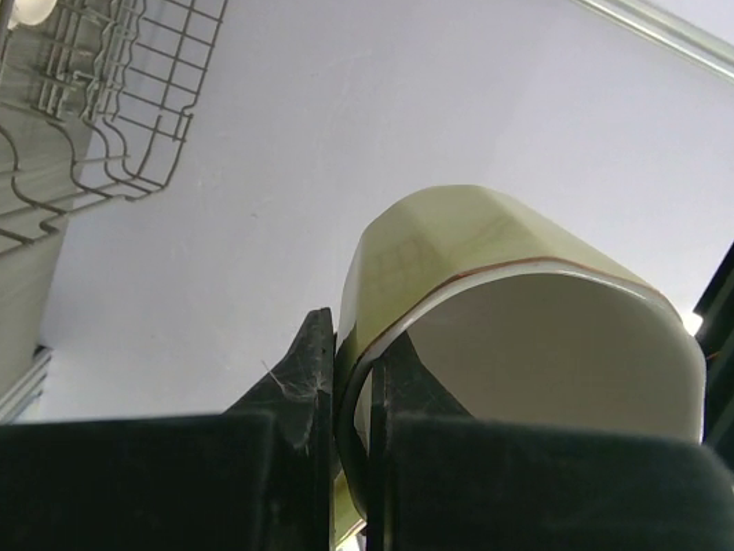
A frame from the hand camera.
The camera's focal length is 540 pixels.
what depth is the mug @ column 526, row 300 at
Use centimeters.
16.1 cm
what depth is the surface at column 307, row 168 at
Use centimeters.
73.0 cm
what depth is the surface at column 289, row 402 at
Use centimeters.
8.5 cm
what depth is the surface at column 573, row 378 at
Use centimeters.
15.7 cm
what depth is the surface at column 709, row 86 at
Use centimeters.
75.8 cm
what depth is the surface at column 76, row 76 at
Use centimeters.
50.4 cm
